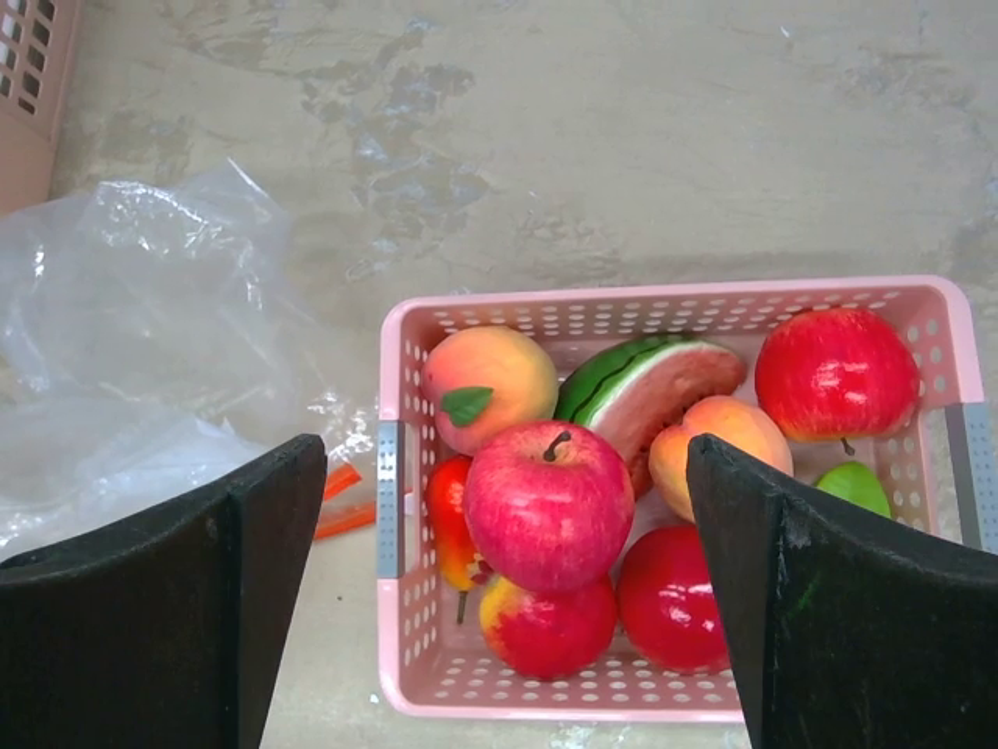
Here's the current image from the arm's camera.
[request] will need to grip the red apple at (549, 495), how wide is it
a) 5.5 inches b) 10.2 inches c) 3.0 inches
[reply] c) 3.0 inches
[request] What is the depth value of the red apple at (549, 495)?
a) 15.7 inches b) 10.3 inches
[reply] b) 10.3 inches
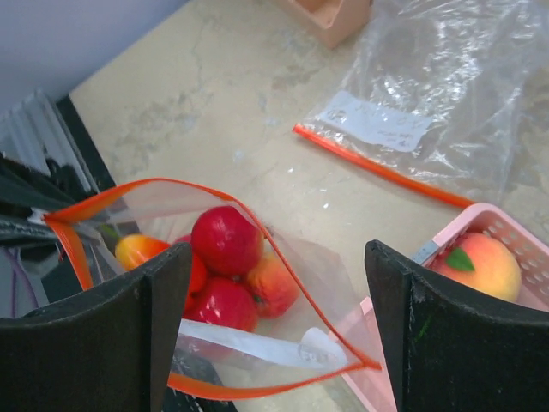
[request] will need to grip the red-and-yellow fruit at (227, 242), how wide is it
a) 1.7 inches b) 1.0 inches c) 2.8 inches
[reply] c) 2.8 inches
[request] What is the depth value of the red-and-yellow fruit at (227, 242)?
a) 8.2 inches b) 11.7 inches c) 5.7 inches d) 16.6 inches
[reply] b) 11.7 inches
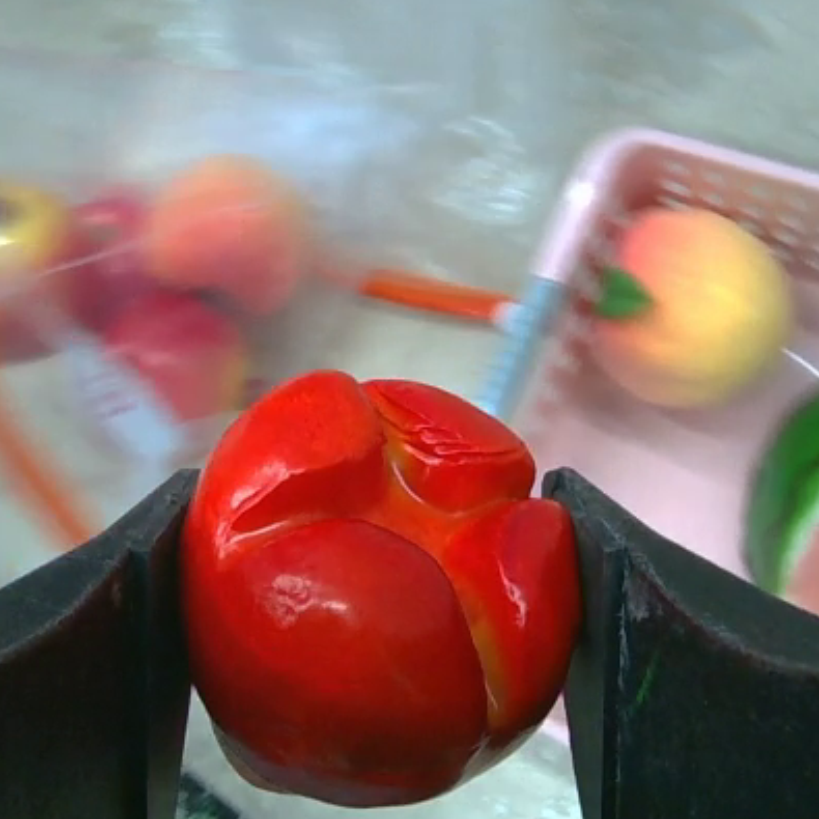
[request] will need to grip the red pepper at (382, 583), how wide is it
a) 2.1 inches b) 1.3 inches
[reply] a) 2.1 inches
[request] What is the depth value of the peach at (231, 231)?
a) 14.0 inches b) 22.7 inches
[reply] a) 14.0 inches
